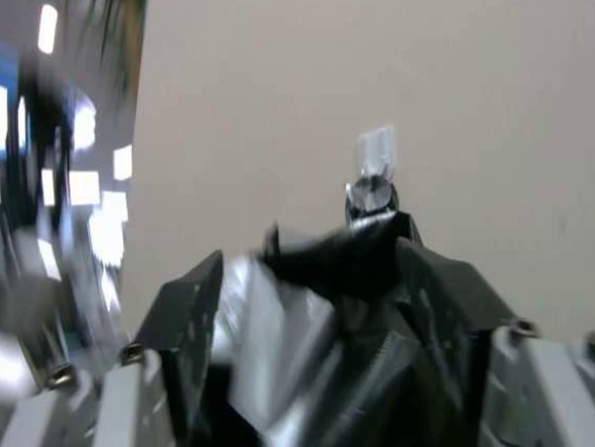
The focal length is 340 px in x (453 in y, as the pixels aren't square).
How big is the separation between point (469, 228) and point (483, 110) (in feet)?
0.294

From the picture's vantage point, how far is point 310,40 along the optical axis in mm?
501

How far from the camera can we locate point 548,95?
1.028 ft

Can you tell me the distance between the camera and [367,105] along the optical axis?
0.424m

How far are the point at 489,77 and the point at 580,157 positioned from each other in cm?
9.8

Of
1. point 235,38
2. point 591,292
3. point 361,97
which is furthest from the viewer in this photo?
point 235,38

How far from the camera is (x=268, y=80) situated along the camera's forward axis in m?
0.544

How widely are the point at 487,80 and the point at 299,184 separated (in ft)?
0.766

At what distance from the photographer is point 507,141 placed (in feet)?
1.072

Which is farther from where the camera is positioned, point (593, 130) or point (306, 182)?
point (306, 182)

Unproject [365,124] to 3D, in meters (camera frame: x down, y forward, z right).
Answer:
(-0.091, 0.421, 0.083)

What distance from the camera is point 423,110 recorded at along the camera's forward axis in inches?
14.94

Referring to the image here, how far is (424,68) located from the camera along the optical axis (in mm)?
387

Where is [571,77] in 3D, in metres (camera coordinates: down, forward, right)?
(-0.096, 0.305, 0.241)

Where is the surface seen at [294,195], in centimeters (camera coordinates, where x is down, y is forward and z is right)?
(-2.9, 46.7, -0.5)

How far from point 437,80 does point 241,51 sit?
0.355 m

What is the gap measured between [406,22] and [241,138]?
0.905 ft

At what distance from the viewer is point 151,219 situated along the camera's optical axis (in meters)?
0.668

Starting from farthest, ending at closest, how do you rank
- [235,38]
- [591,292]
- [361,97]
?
[235,38] → [361,97] → [591,292]

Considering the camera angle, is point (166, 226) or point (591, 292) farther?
point (166, 226)

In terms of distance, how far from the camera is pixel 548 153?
0.307m

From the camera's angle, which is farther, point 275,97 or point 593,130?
point 275,97

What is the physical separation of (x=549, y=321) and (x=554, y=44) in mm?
188
